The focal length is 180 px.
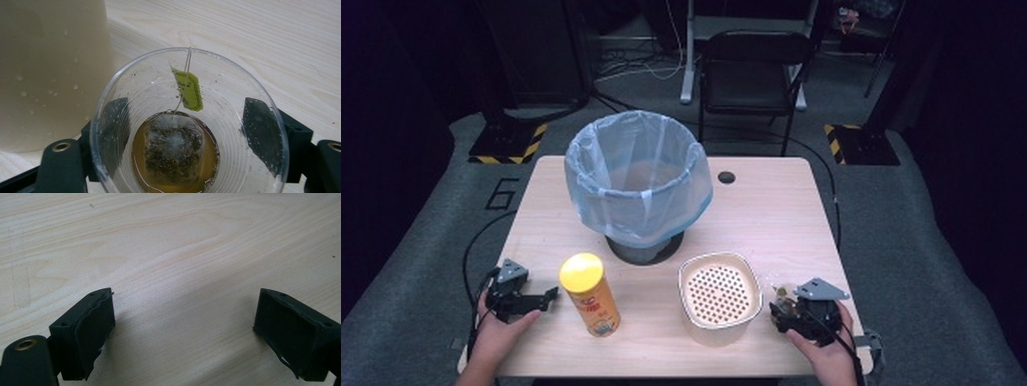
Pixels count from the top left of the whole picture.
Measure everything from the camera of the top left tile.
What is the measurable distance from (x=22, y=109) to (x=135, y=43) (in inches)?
5.29

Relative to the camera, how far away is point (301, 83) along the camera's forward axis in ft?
0.646

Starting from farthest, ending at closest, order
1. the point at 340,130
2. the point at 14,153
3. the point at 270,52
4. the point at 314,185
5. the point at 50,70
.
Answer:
the point at 270,52
the point at 340,130
the point at 14,153
the point at 50,70
the point at 314,185

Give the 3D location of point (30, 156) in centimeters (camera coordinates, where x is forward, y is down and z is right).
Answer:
(13.3, 4.6, -10.7)

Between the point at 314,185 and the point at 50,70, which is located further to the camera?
the point at 50,70

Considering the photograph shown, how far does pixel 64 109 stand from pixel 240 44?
205 mm

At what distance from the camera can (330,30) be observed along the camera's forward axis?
0.251 metres

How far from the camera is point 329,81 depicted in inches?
7.94

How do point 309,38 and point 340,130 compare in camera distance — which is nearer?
point 340,130

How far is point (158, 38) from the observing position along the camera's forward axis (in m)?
0.215

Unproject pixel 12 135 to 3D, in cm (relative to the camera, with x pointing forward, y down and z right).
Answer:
(11.7, 2.6, -10.6)

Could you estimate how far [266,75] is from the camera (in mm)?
198

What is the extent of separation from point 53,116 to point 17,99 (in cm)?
2.9

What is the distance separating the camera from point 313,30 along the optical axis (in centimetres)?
25.0

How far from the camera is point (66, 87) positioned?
113mm

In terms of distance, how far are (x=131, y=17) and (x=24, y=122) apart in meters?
0.175

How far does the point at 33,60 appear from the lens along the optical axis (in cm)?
8.6

